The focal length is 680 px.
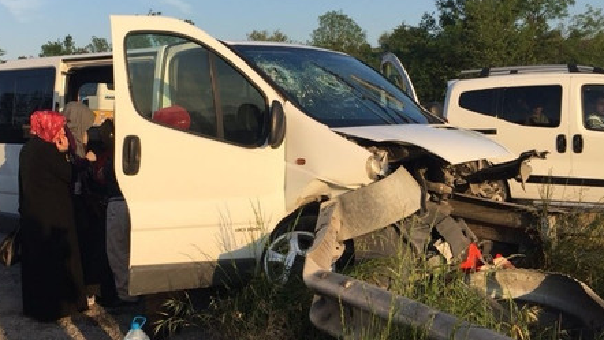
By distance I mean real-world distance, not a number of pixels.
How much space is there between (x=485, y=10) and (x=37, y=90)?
19926mm

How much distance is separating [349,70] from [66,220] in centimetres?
278

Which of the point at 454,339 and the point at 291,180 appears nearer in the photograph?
the point at 454,339

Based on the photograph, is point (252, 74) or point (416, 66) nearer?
point (252, 74)

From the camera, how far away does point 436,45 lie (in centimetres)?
2682

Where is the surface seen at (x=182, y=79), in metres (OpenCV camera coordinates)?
(-0.88, -0.67, 4.95)

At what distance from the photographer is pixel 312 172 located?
4882 mm

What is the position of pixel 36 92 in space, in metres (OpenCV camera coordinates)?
(-3.14, -0.92, 7.78)

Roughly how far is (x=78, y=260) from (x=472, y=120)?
6.14 metres

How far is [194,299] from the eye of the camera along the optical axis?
5646mm

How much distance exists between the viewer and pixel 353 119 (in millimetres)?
5306

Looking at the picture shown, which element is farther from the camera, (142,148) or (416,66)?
(416,66)

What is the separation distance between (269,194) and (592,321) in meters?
2.22

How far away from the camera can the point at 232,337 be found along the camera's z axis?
4320mm

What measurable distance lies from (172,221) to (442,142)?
1.97 meters

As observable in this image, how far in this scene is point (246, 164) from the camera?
4.87m

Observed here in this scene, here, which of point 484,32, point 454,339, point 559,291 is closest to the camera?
point 454,339

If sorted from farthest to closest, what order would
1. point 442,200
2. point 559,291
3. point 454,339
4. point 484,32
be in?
point 484,32
point 442,200
point 559,291
point 454,339

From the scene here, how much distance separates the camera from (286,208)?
16.4 feet

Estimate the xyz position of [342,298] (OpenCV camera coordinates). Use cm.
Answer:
(20, 65, 344)

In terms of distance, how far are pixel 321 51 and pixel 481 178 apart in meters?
1.82

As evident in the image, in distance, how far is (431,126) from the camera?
18.3 ft

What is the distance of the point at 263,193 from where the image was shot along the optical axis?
493cm
